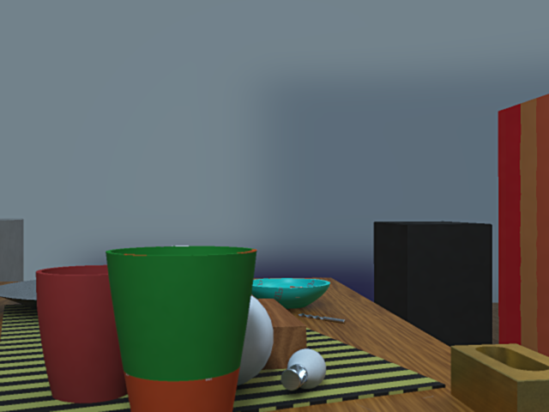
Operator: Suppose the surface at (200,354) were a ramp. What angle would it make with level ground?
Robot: 81 deg
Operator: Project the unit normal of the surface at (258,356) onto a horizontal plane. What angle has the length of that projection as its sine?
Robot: 75 deg
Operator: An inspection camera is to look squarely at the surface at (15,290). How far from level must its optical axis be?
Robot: 66 deg
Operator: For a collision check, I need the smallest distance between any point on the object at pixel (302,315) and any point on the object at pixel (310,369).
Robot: 24.1 centimetres
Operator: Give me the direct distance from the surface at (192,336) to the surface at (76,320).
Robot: 10.3 centimetres
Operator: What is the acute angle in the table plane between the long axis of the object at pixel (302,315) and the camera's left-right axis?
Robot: 44 deg
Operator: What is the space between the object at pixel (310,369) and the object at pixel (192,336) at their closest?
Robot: 4.3 centimetres
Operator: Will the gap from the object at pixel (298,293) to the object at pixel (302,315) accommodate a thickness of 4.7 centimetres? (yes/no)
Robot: No
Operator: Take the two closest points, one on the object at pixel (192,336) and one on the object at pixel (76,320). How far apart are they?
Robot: 1.9 centimetres
